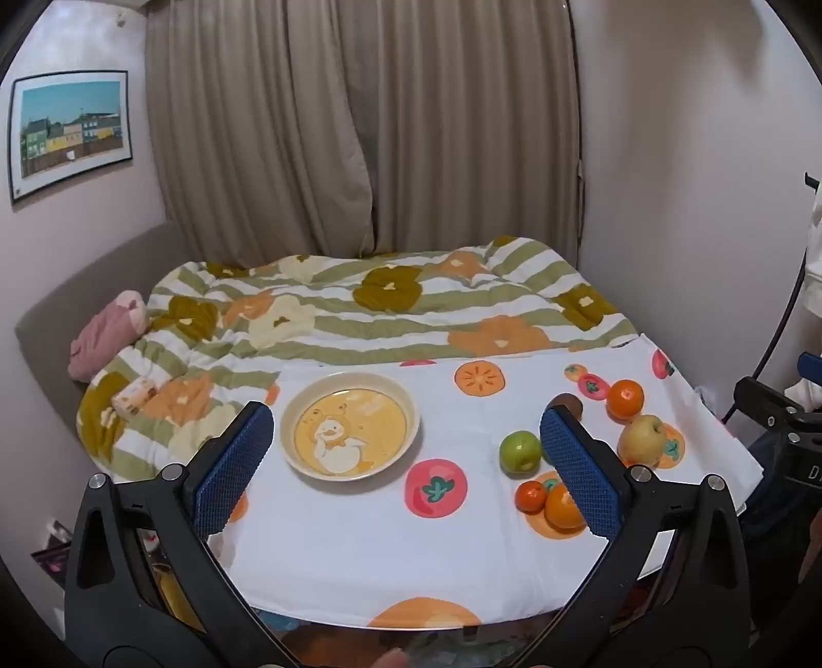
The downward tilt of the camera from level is 35 degrees.
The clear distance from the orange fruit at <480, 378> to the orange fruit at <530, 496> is 179 mm.
